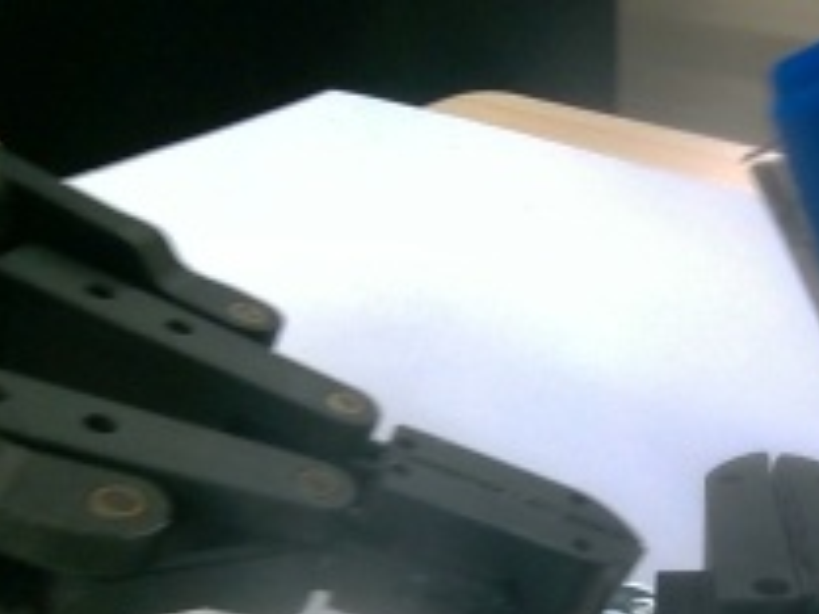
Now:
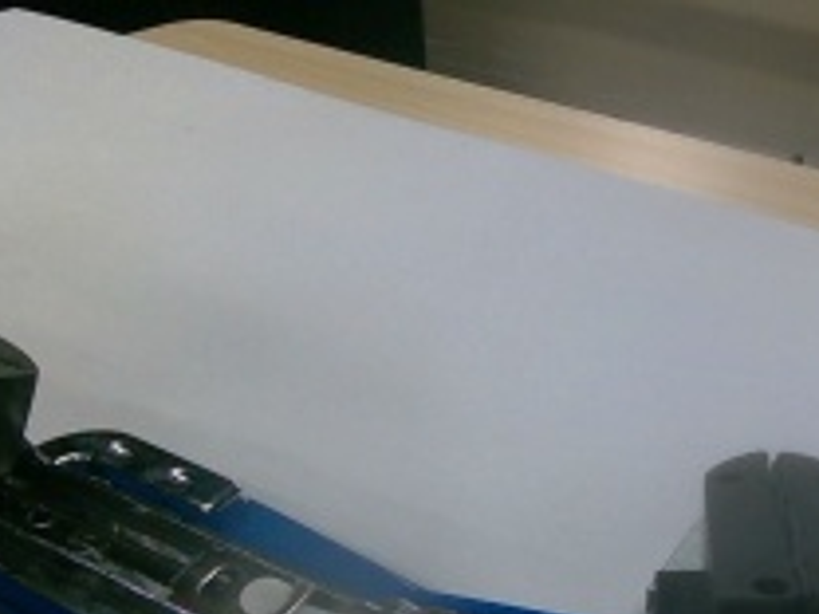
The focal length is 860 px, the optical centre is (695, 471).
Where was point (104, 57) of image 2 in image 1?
[424, 133]
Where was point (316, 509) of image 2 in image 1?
out of view
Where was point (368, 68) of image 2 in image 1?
[659, 136]
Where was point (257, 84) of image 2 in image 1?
[578, 158]
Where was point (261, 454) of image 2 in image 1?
hidden
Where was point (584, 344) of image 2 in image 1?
out of view
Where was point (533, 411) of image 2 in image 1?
out of view
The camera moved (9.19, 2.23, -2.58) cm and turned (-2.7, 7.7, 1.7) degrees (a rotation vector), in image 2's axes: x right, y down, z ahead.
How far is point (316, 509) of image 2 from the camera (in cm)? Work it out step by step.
In image 1: out of view, so can't triangulate
Estimated depth ≈ 19.5 cm
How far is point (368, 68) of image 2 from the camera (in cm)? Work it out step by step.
In image 1: (659, 136)
Lens distortion: small
With the camera's turn undone = (659, 136) rotated by (2.7, -7.7, -1.7) degrees = (529, 86)
Shift in x = 529 - 368 = 161 px
Pixels from centre = 529 - 695 = -166 px
Depth = (focal length × move right - pixels from centre × move ahead) / shift = (860 × 9.19 - (-166) × (-2.58)) / 161 = (7903.4 - 428.28) / 161 = 7475.12 / 161 = 46.4 cm
